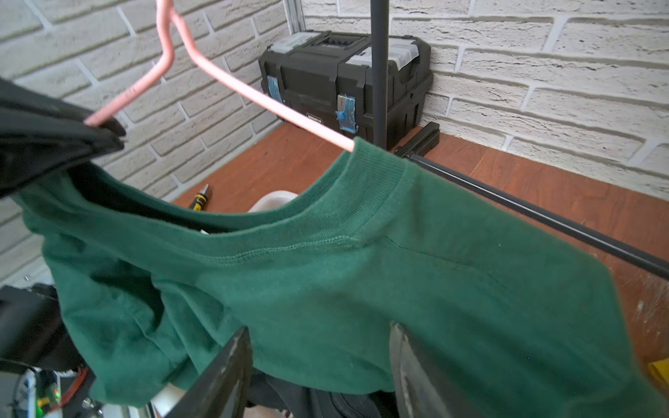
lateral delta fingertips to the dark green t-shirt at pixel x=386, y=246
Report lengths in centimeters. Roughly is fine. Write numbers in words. Right three centimetres.
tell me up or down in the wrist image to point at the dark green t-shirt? Up.
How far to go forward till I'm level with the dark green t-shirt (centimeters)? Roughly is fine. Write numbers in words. Four centimetres.
